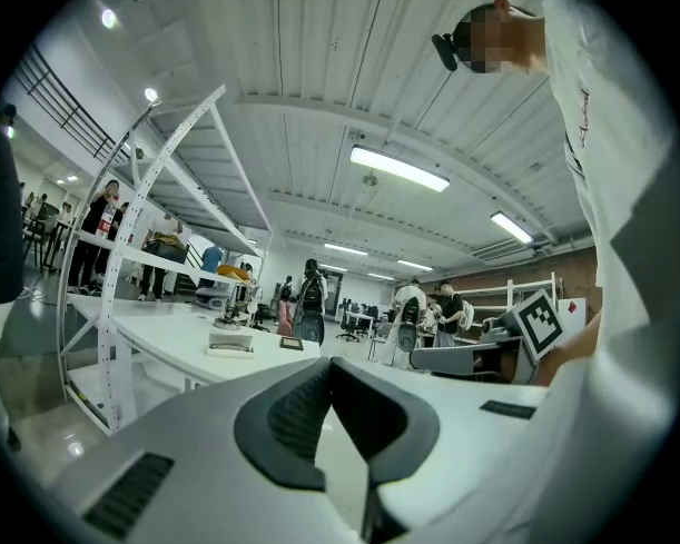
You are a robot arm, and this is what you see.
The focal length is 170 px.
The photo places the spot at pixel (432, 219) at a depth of 3.05 meters.
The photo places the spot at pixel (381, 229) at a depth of 3.88 meters.
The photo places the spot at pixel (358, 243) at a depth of 4.68 meters.
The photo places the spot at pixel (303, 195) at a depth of 3.06 meters.
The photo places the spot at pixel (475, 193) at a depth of 2.04 meters.
